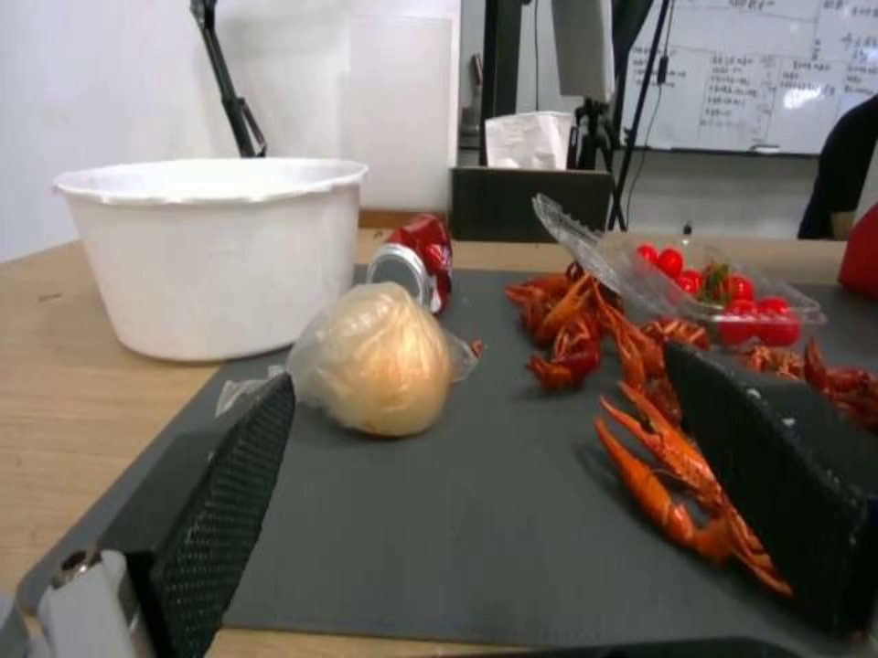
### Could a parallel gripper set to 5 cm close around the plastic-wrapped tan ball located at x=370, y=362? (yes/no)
no

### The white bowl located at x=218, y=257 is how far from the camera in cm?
roughly 27.7 cm

